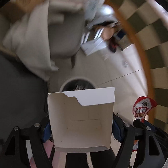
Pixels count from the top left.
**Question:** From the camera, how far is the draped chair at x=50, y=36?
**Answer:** 28.7 centimetres

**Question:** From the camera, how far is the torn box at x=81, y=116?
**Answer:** 15.0 centimetres

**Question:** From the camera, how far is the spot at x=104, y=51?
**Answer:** 77.2 centimetres

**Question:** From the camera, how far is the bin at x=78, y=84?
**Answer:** 57.7 centimetres

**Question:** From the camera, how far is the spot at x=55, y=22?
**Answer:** 28.4 centimetres

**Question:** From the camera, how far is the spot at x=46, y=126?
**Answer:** 7.1 centimetres

